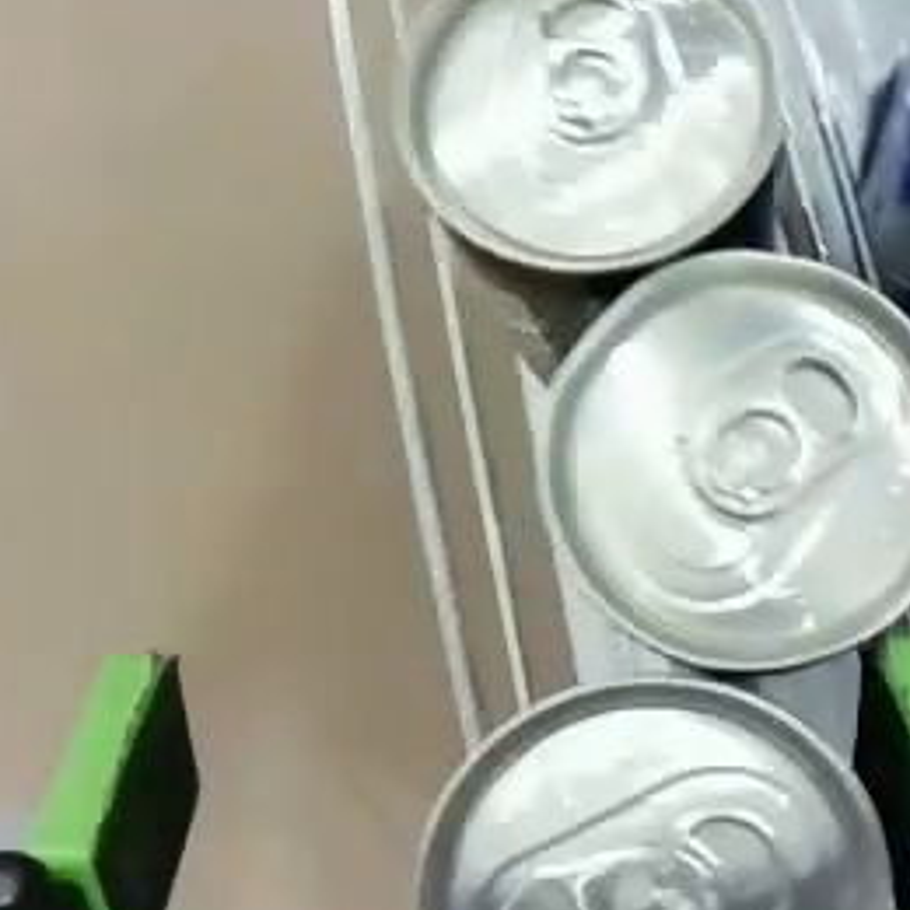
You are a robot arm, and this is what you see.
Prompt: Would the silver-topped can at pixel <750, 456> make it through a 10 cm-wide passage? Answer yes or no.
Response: Yes.

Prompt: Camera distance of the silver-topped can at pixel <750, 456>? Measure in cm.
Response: The silver-topped can at pixel <750, 456> is at a depth of 15.3 cm.

